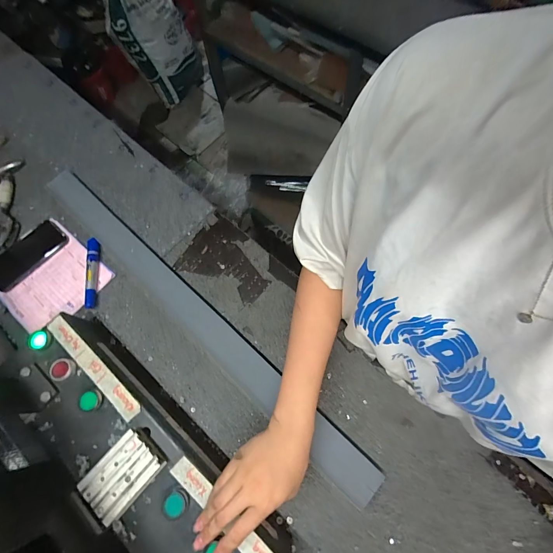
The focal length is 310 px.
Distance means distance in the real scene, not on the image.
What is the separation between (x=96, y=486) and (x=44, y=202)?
546 millimetres

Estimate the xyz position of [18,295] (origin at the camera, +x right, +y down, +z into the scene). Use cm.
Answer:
(-46.1, 3.4, 55.5)

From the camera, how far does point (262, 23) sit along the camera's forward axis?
873 mm

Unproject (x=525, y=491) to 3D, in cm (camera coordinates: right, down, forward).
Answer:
(33.7, 29.0, 42.1)

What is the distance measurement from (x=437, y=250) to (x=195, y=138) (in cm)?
182.2

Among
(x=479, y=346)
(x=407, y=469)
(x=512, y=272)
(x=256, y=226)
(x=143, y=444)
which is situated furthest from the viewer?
(x=256, y=226)

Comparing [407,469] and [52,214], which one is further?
[52,214]

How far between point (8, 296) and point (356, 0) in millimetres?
895

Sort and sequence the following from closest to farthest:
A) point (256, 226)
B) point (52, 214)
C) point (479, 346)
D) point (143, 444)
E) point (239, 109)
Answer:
point (479, 346), point (143, 444), point (52, 214), point (239, 109), point (256, 226)

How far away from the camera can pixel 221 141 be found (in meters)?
1.767

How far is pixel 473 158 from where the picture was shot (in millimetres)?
196

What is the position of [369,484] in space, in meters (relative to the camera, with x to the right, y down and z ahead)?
(0.124, 0.280, 0.417)

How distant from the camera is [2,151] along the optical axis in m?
0.688

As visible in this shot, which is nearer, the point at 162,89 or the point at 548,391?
the point at 548,391

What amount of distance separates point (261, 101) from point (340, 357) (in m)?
1.086

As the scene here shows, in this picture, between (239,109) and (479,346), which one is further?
(239,109)

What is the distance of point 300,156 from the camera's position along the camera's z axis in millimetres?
1185

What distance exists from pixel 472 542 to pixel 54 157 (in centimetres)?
102.1

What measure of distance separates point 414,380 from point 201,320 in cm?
32.8

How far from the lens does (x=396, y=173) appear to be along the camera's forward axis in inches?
9.38

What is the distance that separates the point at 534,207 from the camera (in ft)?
0.581

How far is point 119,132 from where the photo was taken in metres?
0.686

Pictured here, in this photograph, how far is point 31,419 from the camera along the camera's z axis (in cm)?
40.5
